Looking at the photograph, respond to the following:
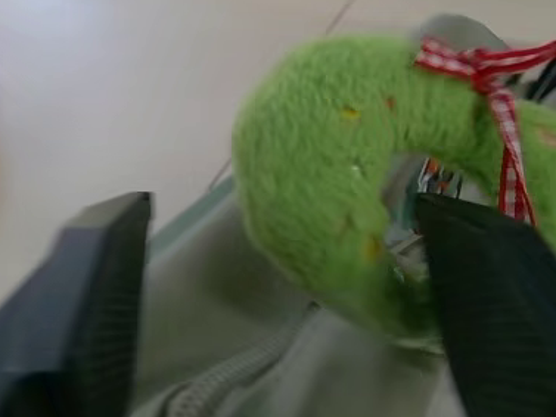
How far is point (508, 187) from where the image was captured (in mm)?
106

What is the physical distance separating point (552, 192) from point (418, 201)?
2.3cm

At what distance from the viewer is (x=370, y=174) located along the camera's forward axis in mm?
101

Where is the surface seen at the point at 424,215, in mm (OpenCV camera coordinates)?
(26, 1, 107)

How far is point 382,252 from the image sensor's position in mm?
103

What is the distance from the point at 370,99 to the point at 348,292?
0.112ft

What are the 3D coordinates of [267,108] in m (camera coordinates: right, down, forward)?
(-0.002, -0.017, 0.101)

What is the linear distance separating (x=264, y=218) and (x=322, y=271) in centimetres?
1.3

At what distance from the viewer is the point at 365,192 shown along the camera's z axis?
10.0 centimetres

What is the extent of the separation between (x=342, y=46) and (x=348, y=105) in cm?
1.3

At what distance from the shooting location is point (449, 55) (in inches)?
4.38

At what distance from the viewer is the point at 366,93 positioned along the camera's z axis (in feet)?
0.34

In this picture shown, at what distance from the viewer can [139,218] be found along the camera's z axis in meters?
0.10

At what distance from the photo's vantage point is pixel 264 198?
100 mm

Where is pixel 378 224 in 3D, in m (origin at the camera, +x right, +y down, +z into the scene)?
(0.017, 0.003, 0.101)

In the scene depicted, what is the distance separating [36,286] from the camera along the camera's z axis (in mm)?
70
